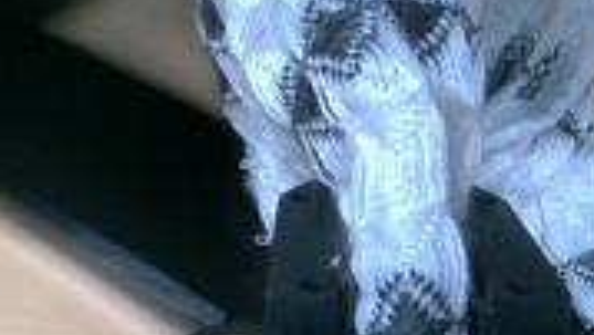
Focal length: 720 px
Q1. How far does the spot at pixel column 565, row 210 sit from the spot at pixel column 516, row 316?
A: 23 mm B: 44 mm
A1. B

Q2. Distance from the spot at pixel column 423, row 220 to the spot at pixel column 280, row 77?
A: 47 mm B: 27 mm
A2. B

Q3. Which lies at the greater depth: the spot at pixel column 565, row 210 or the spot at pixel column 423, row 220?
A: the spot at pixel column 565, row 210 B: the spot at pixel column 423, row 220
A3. A

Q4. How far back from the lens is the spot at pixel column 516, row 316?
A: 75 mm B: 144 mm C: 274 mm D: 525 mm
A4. A

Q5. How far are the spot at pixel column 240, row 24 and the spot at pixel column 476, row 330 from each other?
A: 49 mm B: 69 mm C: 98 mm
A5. A

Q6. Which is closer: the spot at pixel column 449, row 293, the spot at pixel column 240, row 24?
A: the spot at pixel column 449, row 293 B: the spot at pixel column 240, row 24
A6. A

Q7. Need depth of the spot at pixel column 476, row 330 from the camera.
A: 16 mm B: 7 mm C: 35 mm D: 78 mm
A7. D

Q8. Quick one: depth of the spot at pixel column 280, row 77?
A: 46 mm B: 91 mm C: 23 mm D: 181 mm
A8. B

